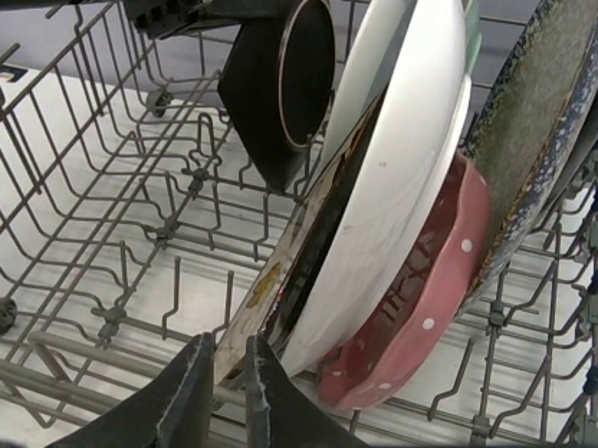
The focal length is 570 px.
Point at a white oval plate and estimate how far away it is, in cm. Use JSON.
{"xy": [406, 164], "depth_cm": 21.1}
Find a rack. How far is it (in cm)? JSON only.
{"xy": [86, 224], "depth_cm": 58.6}
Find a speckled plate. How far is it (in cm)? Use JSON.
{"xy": [534, 73], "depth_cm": 41.0}
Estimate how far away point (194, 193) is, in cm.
58.0
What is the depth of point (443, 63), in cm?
20.6
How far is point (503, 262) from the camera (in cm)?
30.0
